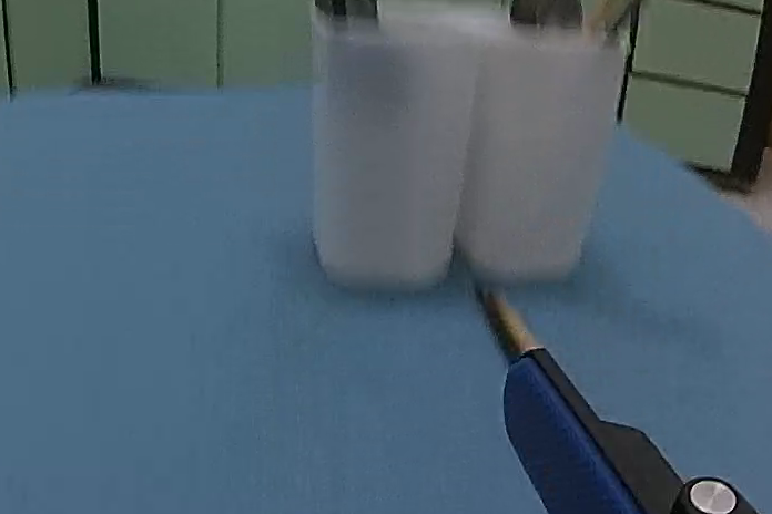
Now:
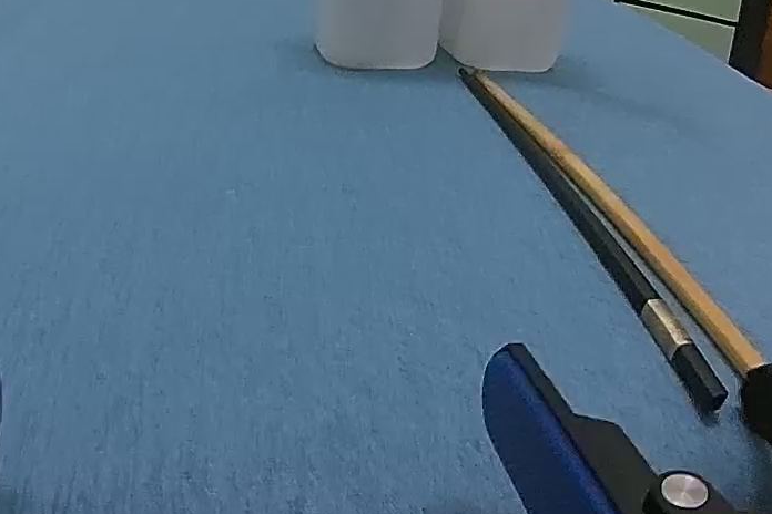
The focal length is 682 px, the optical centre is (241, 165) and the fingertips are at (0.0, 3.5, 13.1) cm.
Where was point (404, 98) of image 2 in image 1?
[412, 333]
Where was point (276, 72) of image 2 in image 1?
[270, 293]
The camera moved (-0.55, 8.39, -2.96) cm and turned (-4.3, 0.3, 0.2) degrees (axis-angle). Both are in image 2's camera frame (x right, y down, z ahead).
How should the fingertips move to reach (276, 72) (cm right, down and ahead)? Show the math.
Match in image 1: (270, 293)
Lens distortion: small
Corrected for the turn = (270, 293) rotated by (4.3, -0.3, -0.2) degrees = (266, 241)
Disparity in y = 241 - 72 = 169 px
Pixels from centre = 241 - 165 = 76 px
Depth = (focal length · move down - pixels from centre · move ahead) / disparity = (682 · 8.39 - 76 · (-2.96)) / 169 = (5721.98 - (-224.96)) / 169 = 5946.94 / 169 = 35.2 cm
Right of the camera = (x - centre x) · depth / focal length = (276 - 241) · 35.2 / 682 = 1.8 cm
Down from the camera = (y - centre y) · depth / focal length = (72 - 165) · 35.2 / 682 = -4.8 cm
Offset = (right, down, depth) - fingertips = (1.8, -4.8, 35.2) - (0.0, 3.5, 13.1) = (1.8, -8.3, 22.1) cm
Between the fingers? no
